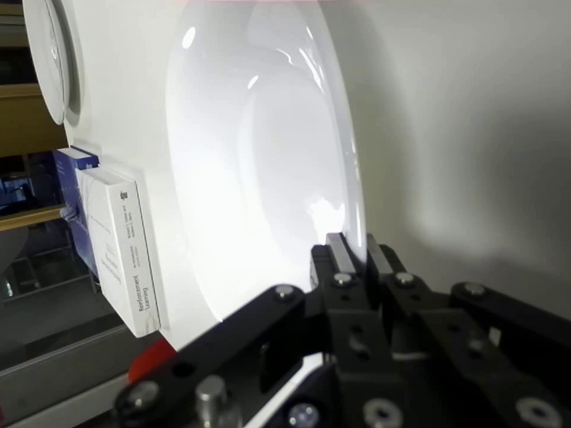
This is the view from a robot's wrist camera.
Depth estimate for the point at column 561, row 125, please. 6 inches
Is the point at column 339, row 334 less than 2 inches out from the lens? no
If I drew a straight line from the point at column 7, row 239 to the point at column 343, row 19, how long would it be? 148 inches
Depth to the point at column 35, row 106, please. 126 inches
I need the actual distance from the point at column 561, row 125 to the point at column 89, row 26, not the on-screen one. 23 inches
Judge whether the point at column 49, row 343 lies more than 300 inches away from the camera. no
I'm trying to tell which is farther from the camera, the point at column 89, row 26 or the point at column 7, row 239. the point at column 7, row 239
